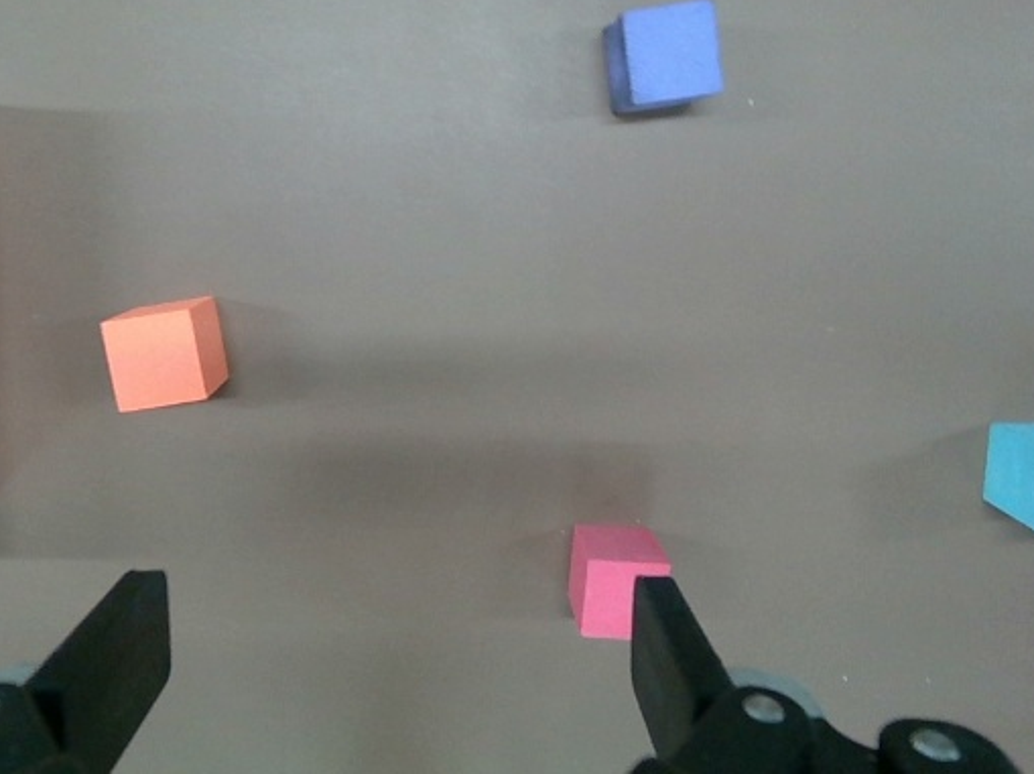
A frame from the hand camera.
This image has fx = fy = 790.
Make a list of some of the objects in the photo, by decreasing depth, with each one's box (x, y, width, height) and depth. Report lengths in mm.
1. pink cube: [569, 524, 103, 116], 549 mm
2. orange cube: [102, 297, 128, 115], 516 mm
3. blue cube: [603, 0, 120, 116], 497 mm

